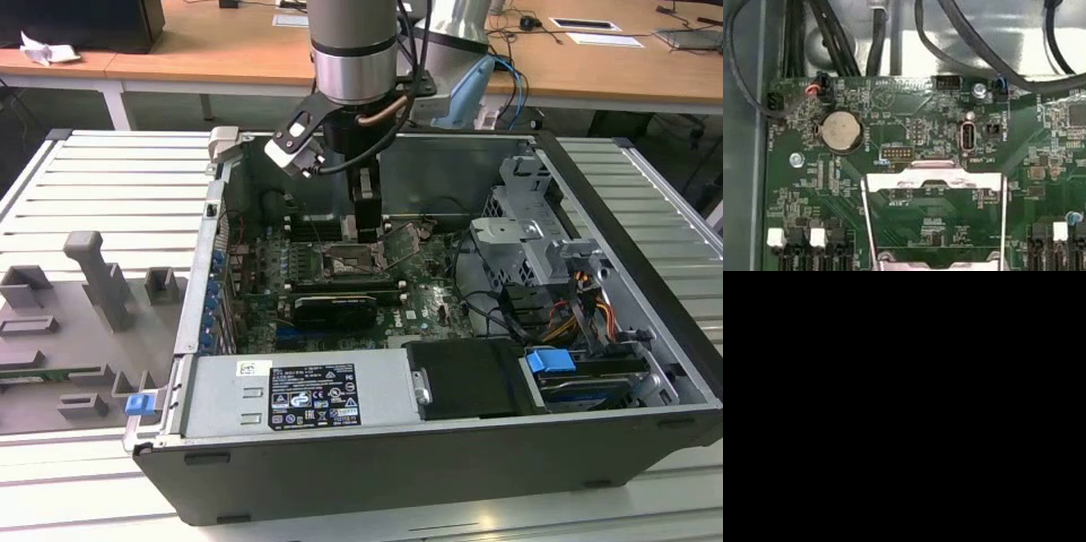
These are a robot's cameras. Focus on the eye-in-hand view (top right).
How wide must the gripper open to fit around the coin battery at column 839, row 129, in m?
roughly 0.024 m

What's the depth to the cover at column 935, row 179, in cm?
roughly 24.6 cm

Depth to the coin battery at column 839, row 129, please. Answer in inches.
roughly 9.6 in

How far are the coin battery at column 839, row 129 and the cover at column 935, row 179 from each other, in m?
roughly 0.055 m

